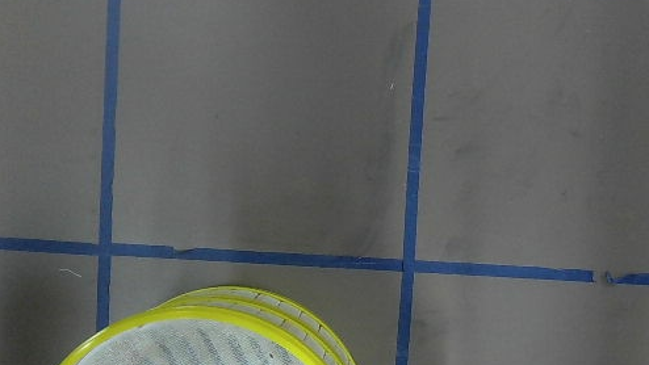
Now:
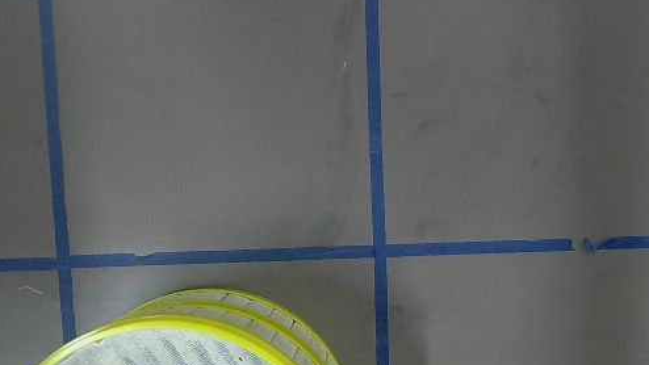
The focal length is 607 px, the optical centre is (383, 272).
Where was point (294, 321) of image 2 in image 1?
[321, 325]
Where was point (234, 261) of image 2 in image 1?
[268, 263]
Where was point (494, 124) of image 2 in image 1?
[528, 154]
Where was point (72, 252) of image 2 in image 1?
[114, 240]
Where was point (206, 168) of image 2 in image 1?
[251, 172]
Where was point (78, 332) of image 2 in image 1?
[111, 317]
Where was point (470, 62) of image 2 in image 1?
[511, 94]
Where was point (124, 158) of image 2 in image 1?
[173, 155]
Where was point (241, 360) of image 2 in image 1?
[271, 357]
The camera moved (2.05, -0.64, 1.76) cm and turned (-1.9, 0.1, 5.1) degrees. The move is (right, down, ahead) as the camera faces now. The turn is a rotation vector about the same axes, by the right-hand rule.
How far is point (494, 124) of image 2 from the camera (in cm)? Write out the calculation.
Same point in image 1: (528, 154)
Lens distortion: small
With the camera's turn undone = (528, 154) rotated by (1.9, -0.1, -5.1) degrees = (516, 121)
Disparity in x = 516 - 494 = 22 px
Pixels from centre = 516 - 383 = 133 px
Depth = (focal length * move right - pixels from centre * move ahead) / disparity = (607 * 2.05 - 133 * 1.76) / 22 = (1244.35 - 234.08) / 22 = 1010.27 / 22 = 45.9 cm
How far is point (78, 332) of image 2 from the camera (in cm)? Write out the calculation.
Same point in image 1: (111, 317)
Lens distortion: small
With the camera's turn undone = (111, 317) rotated by (1.9, -0.1, -5.1) degrees = (115, 321)
Disparity in x = 115 - 78 = 37 px
Pixels from centre = 115 - 383 = -268 px
Depth = (focal length * move right - pixels from centre * move ahead) / disparity = (607 * 2.05 - (-268) * 1.76) / 37 = (1244.35 - (-471.68)) / 37 = 1716.03 / 37 = 46.4 cm
